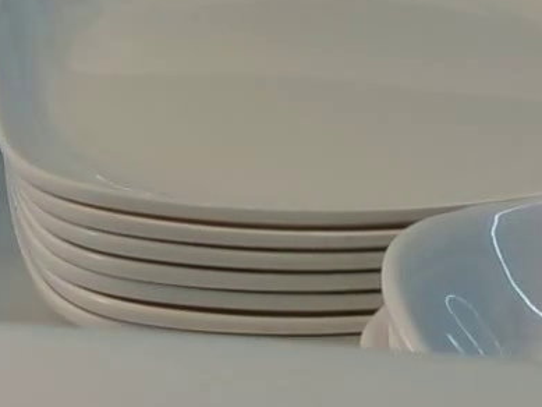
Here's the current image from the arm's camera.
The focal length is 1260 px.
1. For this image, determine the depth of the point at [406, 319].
0.273 m
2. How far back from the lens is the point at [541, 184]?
0.387 m
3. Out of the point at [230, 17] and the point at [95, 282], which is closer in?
the point at [95, 282]
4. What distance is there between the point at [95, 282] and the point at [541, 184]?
0.139 m
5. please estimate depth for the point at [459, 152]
0.407 m
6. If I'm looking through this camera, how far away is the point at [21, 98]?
0.420 m
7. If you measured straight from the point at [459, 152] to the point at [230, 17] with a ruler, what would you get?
0.133 m
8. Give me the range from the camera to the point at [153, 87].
0.446 m
